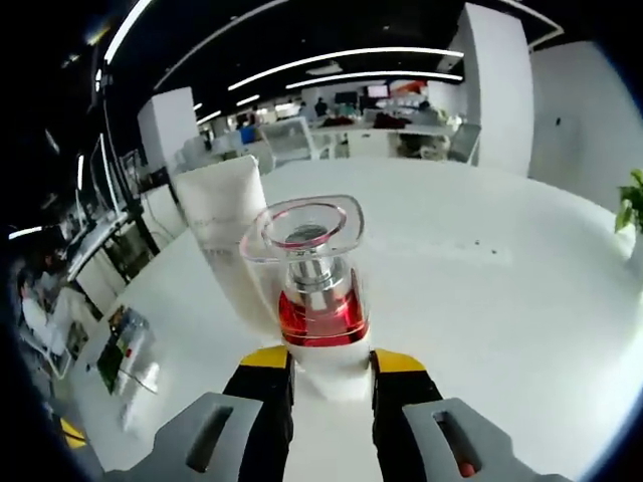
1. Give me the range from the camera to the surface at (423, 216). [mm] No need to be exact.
approx. 384 mm
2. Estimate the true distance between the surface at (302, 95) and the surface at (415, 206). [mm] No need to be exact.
approx. 4844 mm
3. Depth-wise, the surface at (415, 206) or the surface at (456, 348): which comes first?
the surface at (456, 348)
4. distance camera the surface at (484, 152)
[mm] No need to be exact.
approx. 1770 mm
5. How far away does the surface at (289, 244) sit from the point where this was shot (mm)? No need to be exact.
approx. 67 mm
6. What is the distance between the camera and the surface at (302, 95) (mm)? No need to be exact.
approx. 3785 mm
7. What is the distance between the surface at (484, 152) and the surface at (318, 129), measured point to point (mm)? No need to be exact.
approx. 2015 mm
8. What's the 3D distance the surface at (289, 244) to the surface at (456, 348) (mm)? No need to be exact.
approx. 201 mm
